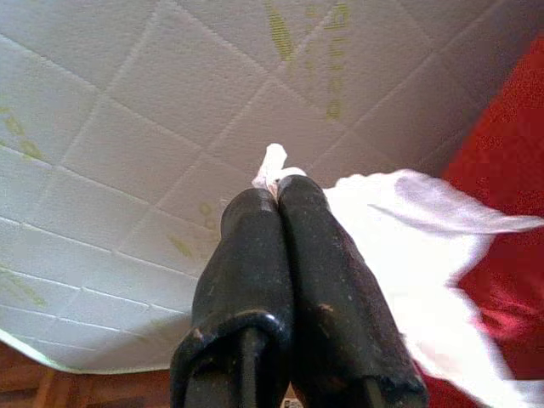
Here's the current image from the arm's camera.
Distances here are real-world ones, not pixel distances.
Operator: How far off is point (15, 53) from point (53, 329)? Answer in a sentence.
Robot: The straight-line distance between point (53, 329) and point (15, 53) is 49.7 cm.
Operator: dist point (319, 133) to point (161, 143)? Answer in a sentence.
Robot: The distance of point (319, 133) from point (161, 143) is about 15.8 cm.
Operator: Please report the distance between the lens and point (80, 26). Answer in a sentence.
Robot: From the viewpoint of this photo, point (80, 26) is 25.5 cm away.
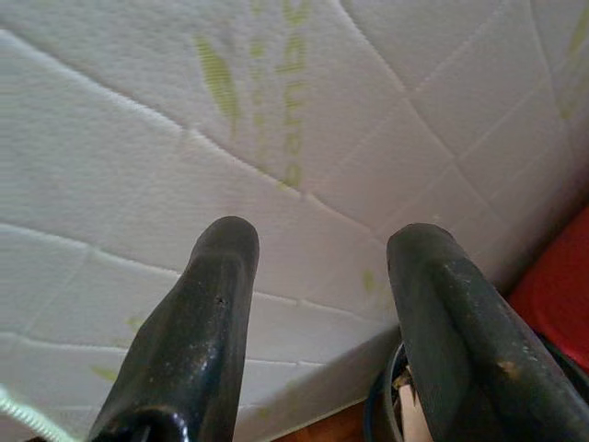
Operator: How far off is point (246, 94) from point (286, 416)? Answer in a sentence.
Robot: The straight-line distance between point (286, 416) and point (246, 94) is 59.3 cm.
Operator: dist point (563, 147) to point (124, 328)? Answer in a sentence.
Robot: The distance of point (563, 147) from point (124, 328) is about 49.0 cm.
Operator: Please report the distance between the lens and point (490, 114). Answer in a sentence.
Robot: From the viewpoint of this photo, point (490, 114) is 32.1 cm away.
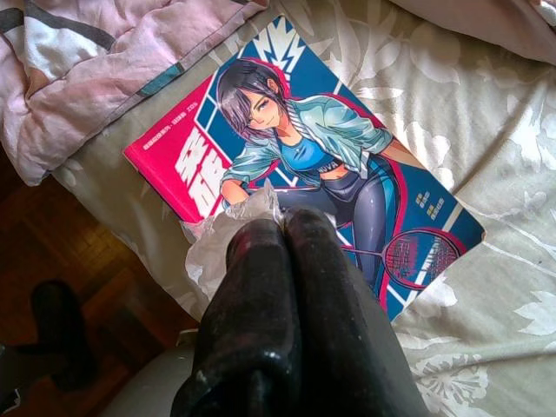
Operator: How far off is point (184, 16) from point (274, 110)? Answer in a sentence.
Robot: The straight-line distance between point (274, 110) and point (184, 16) is 8.6 cm.
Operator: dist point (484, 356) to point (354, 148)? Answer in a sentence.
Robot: The distance of point (484, 356) from point (354, 148) is about 18.0 cm.
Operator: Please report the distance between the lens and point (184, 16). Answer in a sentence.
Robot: From the viewpoint of this photo, point (184, 16) is 23.1 cm away.
